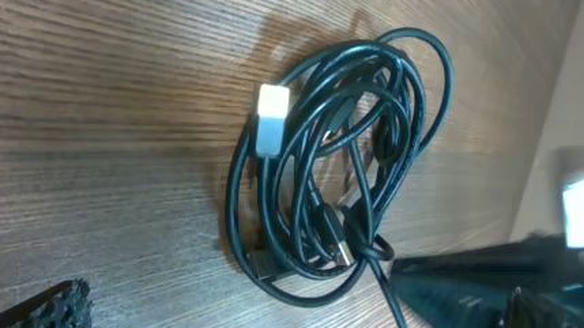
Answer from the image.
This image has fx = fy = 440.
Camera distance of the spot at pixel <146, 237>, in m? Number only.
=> 0.179
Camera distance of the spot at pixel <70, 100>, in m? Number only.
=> 0.141
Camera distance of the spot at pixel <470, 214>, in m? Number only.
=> 0.560
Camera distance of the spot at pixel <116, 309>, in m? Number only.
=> 0.178
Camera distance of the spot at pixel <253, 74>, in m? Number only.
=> 0.199
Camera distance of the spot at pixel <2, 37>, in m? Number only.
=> 0.122
